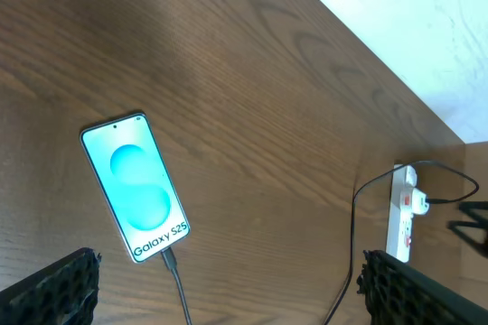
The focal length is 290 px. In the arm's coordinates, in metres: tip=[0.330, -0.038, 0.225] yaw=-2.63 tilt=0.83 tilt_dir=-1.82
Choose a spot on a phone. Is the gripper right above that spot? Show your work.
Phone: at (117, 143)
Spot straight below the gripper: (83, 217)
Error right in the picture ≈ 0.025 m
Error up in the picture ≈ 0.074 m
Picture right, in the arm's axes = (cos(yaw), sin(yaw)) = (cos(-2.63), sin(-2.63)) = (-0.872, -0.490)
Picture up, in the arm's axes = (-sin(yaw), cos(yaw)) = (0.490, -0.872)
Move = error right × picture right + error up × picture up = 0.025 × (-0.872, -0.490) + 0.074 × (0.490, -0.872) = (0.014, -0.077) m
Goal = tip + move = (0.330, -0.038) + (0.014, -0.077) = (0.344, -0.115) m
Length of the move = √(0.014² + (-0.077)²) = 0.078 m
Lined up (within 0.02 m)? 0.078 ≥ 0.02, so no
